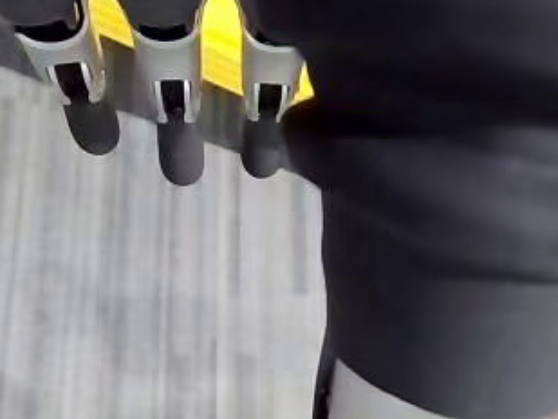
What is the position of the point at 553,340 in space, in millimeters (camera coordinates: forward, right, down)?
(71, 36, 17)

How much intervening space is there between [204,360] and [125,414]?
112mm

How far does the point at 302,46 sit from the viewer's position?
0.066 meters

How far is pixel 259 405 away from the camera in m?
0.678

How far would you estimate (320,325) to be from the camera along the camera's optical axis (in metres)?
0.775

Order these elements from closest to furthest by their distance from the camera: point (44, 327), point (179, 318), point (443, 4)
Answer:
point (443, 4) → point (44, 327) → point (179, 318)

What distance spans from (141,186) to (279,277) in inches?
8.80

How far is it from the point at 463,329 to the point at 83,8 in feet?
0.350

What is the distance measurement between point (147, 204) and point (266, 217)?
17.7 cm

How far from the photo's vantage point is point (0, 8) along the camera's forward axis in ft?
0.385

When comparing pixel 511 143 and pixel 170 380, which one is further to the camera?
pixel 170 380

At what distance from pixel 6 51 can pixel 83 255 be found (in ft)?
0.787

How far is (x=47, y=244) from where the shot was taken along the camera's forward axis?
578mm

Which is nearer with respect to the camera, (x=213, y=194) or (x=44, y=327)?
(x=44, y=327)

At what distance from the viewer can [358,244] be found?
7.3cm

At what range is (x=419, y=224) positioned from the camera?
0.064 meters

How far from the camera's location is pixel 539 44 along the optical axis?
51 millimetres

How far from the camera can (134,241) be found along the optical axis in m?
0.642

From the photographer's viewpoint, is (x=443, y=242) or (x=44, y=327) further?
(x=44, y=327)

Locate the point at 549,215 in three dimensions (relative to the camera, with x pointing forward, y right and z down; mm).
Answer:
(59, 30, 1)

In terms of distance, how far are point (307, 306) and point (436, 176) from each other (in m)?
0.726

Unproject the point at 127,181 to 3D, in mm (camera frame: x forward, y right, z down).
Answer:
(657, -183, -32)

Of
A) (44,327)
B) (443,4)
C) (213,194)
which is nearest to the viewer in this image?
(443,4)
